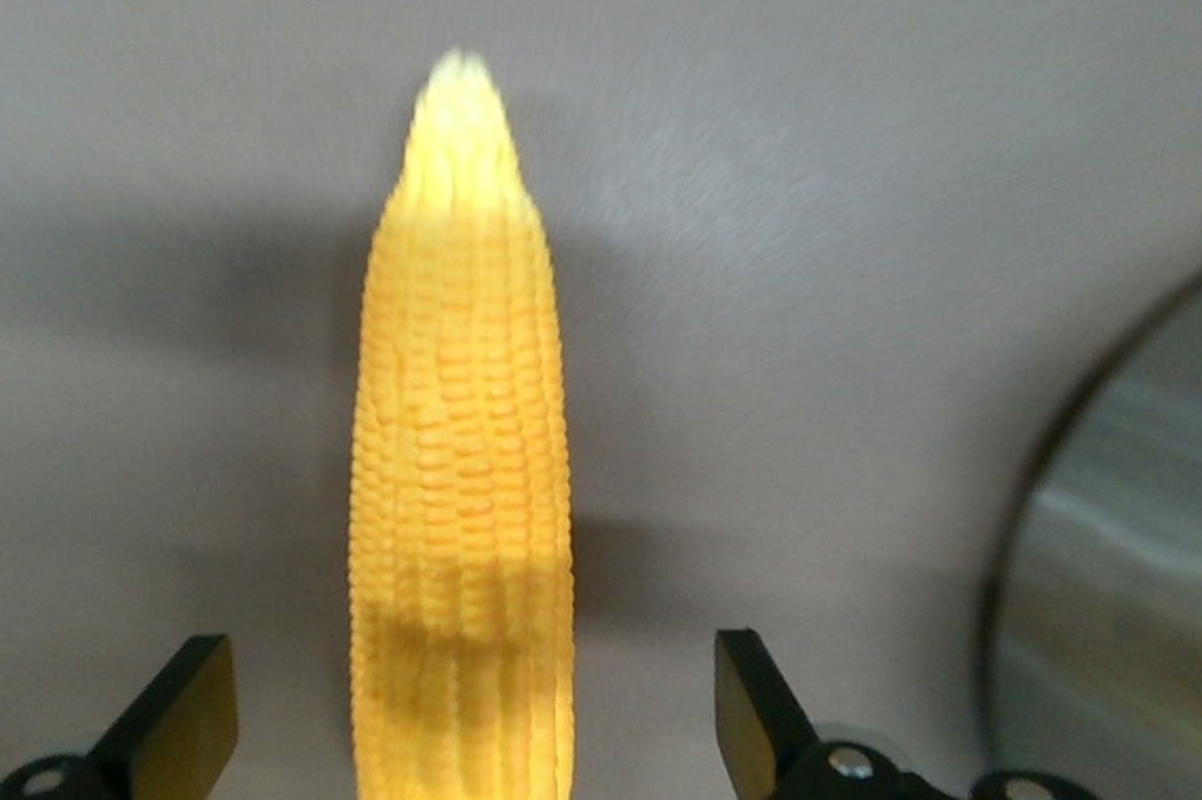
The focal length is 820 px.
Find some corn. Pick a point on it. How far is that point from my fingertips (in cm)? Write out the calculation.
Where the fingertips would meet: pixel (477, 644), depth ≈ 16.4 cm
Corn: pixel (457, 545), depth ≈ 15.3 cm
Forward = object depth - fingertip depth = 15.3 - 16.4 = -1.1 cm
Right of the fingertips ≈ -0.3 cm
Down from the fingertips ≈ -2.3 cm
Distance = sqrt(forward^2 + right^2 + down^2) = sqrt((-1.1)^2 + (-0.3)^2 + (-2.3)^2) = 2.6 cm
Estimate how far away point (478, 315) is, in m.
0.153
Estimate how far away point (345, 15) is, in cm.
17.1
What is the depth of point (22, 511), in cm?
18.3
